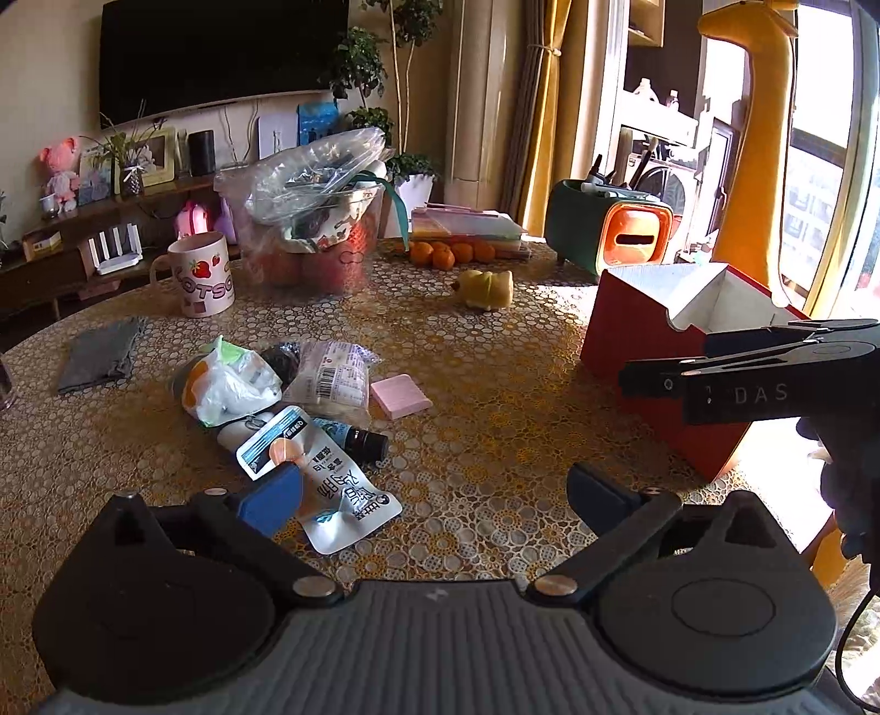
If fog creeps into the image from the top edge, which of the dark little bottle at (363, 440) or the yellow toy is swallowed first?
(1) the dark little bottle
(2) the yellow toy

2

In the camera image, is it false that the mug isn't on the pink block at (400, 396)'s right?
(1) yes
(2) no

2

Cropping steadily from the right border, which object starts losing pixels first: the mug or the dark little bottle at (363, 440)?
(1) the mug
(2) the dark little bottle

2

With y growing downward, would a filter keeping objects whose y is smaller than the y of the silver pouch keep the yellow toy?
(1) no
(2) yes

2

Which one, the yellow toy or the barcoded packet at (330, 380), is not the leftmost of the two?
(1) the yellow toy
(2) the barcoded packet

1

To have a horizontal scan of the image reach the silver pouch only after the yellow toy, should it begin at the left or right edge?
(1) right
(2) left

1

